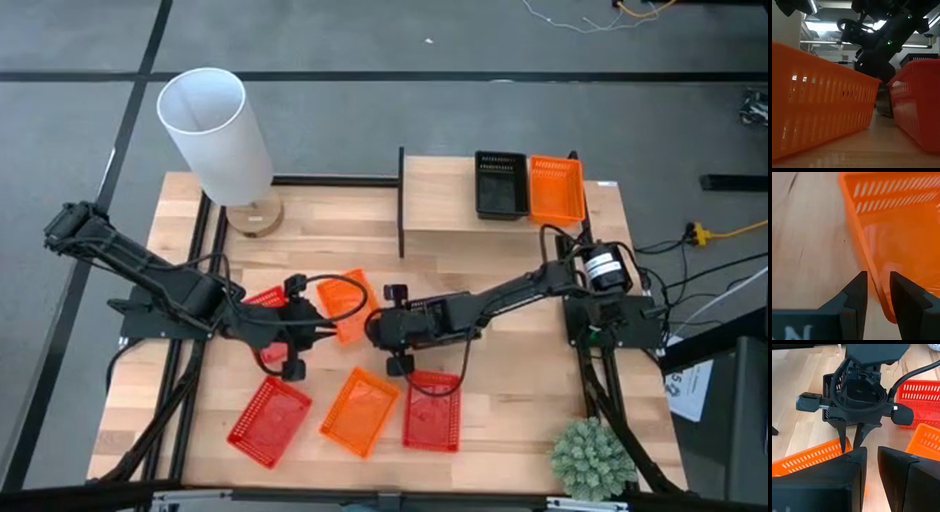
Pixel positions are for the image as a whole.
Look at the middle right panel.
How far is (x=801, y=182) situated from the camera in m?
0.172

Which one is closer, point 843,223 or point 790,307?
point 790,307

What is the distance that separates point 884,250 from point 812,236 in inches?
3.12

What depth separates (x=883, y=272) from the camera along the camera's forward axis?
0.539ft

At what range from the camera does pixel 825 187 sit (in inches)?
6.98

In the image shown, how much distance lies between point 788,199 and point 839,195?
0.182ft

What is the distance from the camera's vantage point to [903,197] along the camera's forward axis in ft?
0.565

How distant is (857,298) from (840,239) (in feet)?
0.337

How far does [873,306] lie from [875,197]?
0.111 m

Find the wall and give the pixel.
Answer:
[877, 286]

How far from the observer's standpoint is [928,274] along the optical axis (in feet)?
0.577

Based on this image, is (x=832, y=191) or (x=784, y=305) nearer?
(x=784, y=305)

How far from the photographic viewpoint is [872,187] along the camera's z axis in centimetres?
14.0

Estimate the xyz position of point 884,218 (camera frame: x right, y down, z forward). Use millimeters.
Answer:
(35, -46, 183)

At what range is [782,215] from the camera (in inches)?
6.11

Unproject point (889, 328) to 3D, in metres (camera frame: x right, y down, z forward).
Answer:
(0.034, 0.073, 0.148)

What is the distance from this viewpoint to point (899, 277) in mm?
95
